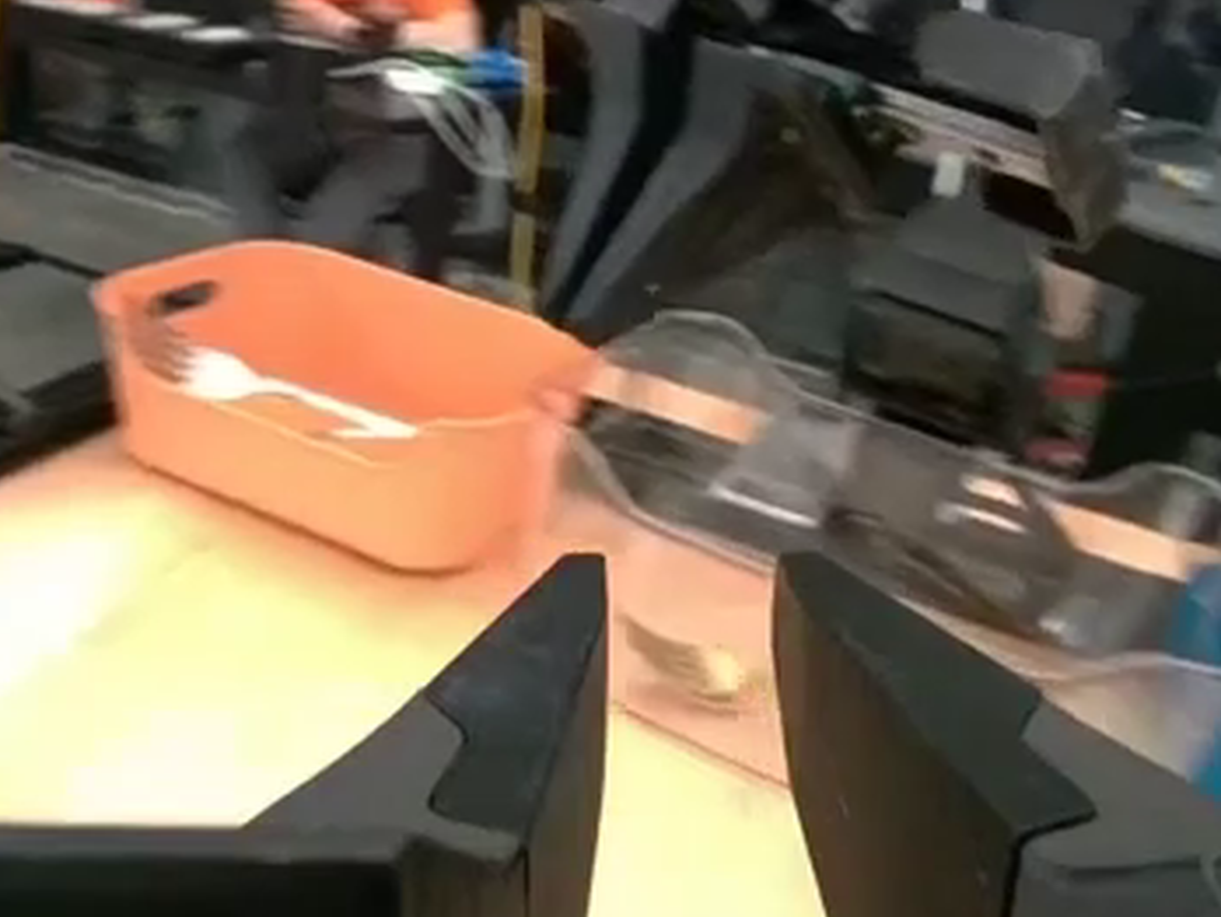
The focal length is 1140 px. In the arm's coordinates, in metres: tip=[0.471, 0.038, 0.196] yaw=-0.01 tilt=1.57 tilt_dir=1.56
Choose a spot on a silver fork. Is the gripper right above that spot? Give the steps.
Silver fork: at (264, 390)
Going straight down, the gripper lands: below the image
Gap right in the image ≈ -0.127 m
Gap up in the image ≈ 0.390 m
Image right, in the arm's axes = (cos(yaw), sin(yaw)) = (cos(-0.01), sin(-0.01)) = (1.000, -0.010)
Image up, in the arm's axes = (-sin(yaw), cos(yaw)) = (0.010, 1.000)
Move = gap right * image right + gap up * image up = -0.127 * (1.000, -0.010) + 0.390 * (0.010, 1.000) = (-0.123, 0.391) m
Goal = tip + move = (0.471, 0.038) + (-0.123, 0.391) = (0.348, 0.429) m
Length of the move = sqrt((-0.123)^2 + 0.391^2) = 0.410 m
Lined up (within 0.02 m)? 0.410 >= 0.02, so no
